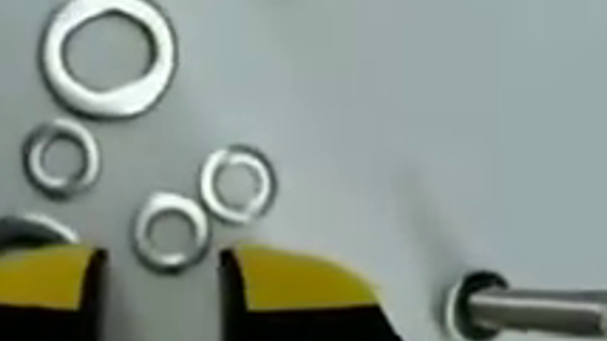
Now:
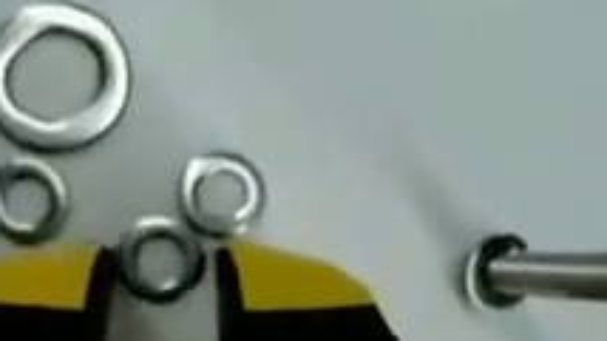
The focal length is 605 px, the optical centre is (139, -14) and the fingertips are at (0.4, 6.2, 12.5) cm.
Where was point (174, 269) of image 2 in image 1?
[184, 245]
